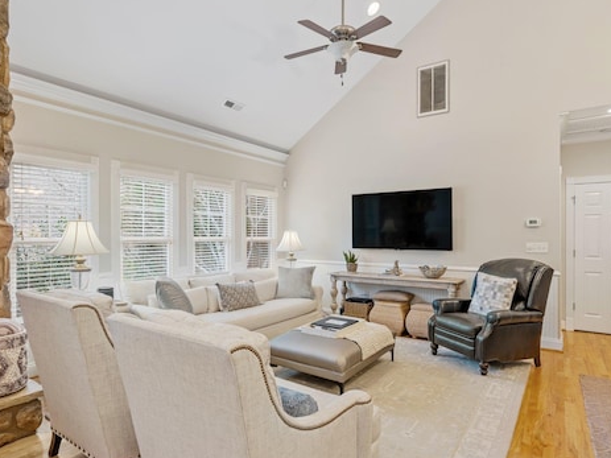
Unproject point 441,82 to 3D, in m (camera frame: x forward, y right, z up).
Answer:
(5.46, 1.86, 2.01)

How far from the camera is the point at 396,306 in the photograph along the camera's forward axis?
533cm

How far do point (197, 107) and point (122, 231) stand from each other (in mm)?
1875

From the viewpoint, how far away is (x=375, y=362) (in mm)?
3963

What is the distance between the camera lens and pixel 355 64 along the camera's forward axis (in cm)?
577

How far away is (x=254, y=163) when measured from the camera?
639 cm

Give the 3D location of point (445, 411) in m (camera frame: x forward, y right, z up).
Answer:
(2.93, 1.07, -1.40)

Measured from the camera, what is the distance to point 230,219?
590 cm

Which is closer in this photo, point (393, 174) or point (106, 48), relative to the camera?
point (106, 48)

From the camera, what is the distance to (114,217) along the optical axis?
424 centimetres

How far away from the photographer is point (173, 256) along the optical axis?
4970mm

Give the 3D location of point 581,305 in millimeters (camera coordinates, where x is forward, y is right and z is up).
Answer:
(5517, 3862, -1085)

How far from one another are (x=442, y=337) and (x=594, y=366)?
5.11 feet

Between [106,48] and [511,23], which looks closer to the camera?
[106,48]

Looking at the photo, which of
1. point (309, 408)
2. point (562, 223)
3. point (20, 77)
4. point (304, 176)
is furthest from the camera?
point (304, 176)

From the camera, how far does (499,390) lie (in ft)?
11.0

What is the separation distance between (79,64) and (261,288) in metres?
3.25

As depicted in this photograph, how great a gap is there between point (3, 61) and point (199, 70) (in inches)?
89.7

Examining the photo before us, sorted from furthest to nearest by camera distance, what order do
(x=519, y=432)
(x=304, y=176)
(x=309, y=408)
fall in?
(x=304, y=176), (x=519, y=432), (x=309, y=408)

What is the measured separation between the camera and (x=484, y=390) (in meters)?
3.35

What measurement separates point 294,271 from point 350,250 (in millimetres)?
1272

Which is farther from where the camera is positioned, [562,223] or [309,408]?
[562,223]

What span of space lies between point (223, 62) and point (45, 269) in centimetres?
298
